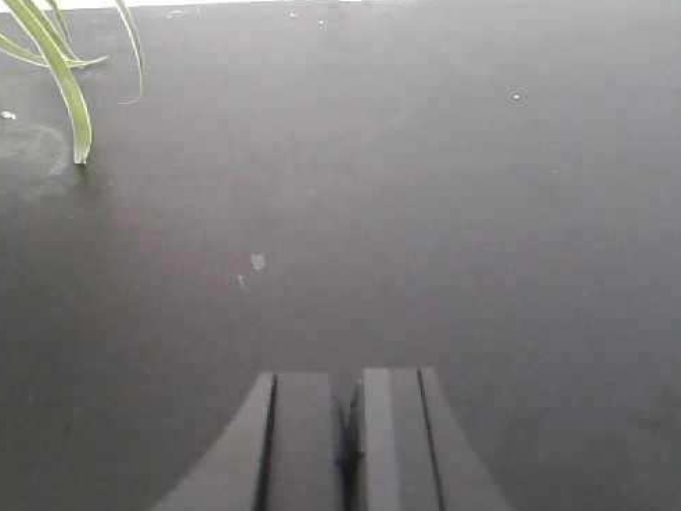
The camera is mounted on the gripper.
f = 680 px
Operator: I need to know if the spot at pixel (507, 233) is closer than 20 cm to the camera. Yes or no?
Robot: No
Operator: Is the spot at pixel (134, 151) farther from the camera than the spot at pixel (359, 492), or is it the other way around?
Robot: The spot at pixel (134, 151)
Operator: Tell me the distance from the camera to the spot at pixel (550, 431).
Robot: 27.6 cm
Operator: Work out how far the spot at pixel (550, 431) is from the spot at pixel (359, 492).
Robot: 20.8 cm
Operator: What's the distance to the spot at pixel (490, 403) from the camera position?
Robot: 28.9 cm
